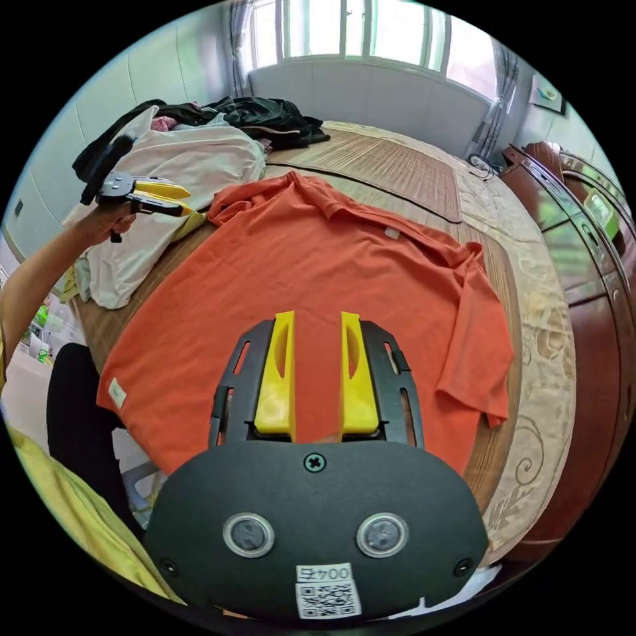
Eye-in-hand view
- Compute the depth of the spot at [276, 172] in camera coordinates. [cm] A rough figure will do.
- Approx. 46 centimeters.
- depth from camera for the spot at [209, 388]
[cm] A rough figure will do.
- Approx. 23 centimeters.
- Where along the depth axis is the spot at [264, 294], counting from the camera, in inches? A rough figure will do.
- Approx. 12 inches.
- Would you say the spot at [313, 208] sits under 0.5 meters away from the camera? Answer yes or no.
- Yes.
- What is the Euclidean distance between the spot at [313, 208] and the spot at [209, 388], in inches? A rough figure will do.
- Approx. 16 inches.
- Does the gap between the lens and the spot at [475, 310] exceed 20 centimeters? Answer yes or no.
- Yes.
